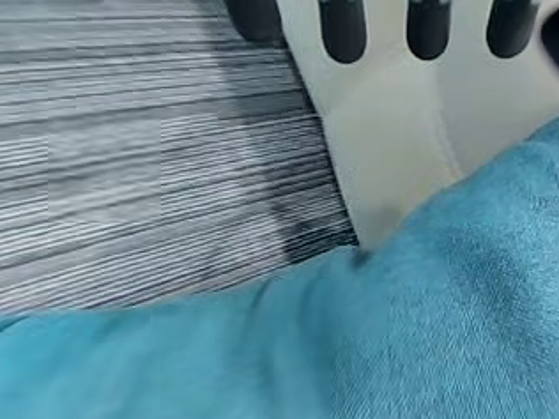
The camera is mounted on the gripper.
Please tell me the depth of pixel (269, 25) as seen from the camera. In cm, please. 17.4 centimetres
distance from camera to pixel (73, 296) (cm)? 56.3 centimetres
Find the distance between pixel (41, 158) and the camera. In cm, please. 60.0 centimetres
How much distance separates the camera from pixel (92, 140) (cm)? 61.9 centimetres
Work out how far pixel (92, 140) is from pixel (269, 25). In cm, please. 48.0 centimetres
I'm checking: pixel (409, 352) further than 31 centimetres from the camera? No
